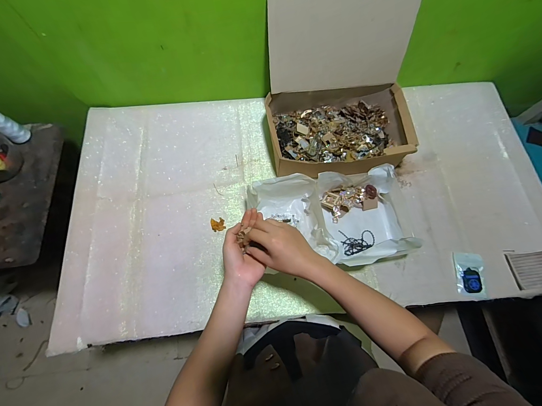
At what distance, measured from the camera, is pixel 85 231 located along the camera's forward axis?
1.849ft

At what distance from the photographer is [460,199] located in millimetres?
609

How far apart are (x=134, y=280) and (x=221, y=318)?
294mm

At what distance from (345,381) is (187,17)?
2.217 feet

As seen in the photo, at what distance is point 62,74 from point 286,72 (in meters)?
0.543

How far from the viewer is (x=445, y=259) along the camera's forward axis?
0.566 meters

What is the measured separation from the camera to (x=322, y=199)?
0.604 metres

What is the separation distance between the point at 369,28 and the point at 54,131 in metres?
0.834

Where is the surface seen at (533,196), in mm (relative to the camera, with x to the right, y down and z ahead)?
(641, -17, 591)

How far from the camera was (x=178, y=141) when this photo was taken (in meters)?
0.666

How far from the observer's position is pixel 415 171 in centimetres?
63.7

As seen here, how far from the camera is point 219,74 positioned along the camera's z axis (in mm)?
623

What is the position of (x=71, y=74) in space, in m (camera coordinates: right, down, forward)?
(-0.487, -0.315, 0.590)

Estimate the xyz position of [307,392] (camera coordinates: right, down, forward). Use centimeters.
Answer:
(4.1, 21.3, 27.2)

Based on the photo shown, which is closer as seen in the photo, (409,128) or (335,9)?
(335,9)

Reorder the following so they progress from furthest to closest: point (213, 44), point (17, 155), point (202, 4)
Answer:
1. point (17, 155)
2. point (213, 44)
3. point (202, 4)

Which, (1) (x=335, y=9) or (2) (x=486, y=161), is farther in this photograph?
(2) (x=486, y=161)

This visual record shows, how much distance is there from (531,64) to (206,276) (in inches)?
44.58

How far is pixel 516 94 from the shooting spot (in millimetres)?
808

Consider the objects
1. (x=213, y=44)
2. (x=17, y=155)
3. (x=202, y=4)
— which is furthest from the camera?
(x=17, y=155)

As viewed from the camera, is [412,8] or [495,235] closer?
[412,8]

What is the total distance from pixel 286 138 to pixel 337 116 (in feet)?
0.539

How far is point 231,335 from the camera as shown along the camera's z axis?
0.359 meters
